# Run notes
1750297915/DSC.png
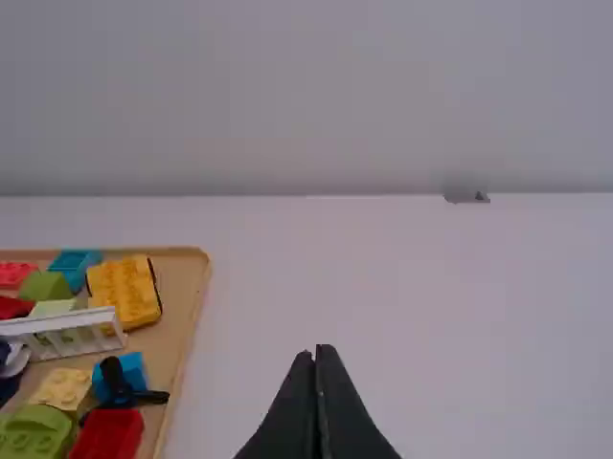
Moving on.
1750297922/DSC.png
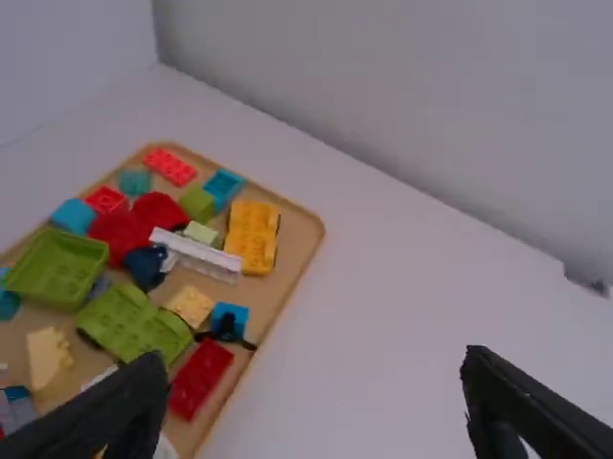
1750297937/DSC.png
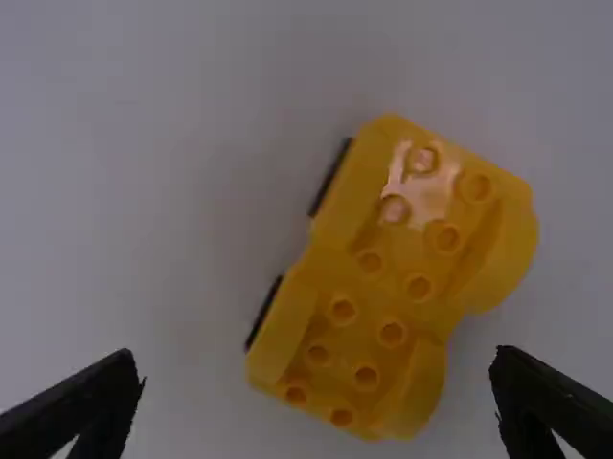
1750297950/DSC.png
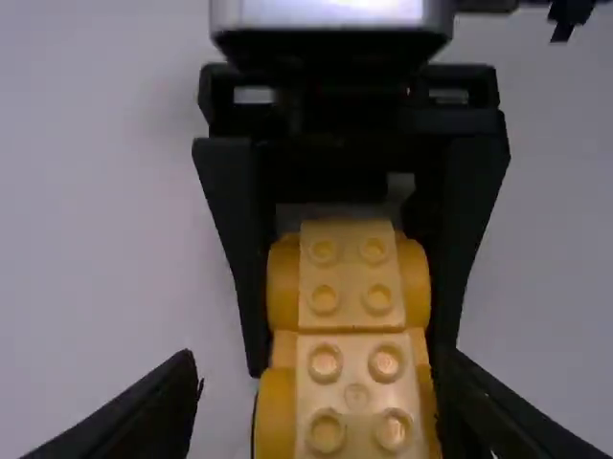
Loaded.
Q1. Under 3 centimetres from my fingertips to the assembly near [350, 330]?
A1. yep

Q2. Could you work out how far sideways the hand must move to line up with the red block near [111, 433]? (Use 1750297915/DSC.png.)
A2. left: 13.1 centimetres

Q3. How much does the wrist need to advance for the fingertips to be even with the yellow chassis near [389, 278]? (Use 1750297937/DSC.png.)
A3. ~2.0 centimetres

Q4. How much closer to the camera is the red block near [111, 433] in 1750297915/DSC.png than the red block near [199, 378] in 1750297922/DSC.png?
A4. 8.6 centimetres

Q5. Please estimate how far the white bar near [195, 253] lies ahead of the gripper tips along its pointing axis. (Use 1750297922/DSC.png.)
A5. ~25.8 centimetres

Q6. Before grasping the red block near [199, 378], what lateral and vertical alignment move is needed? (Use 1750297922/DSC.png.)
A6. left: 10.0 centimetres, then down: 18.2 centimetres

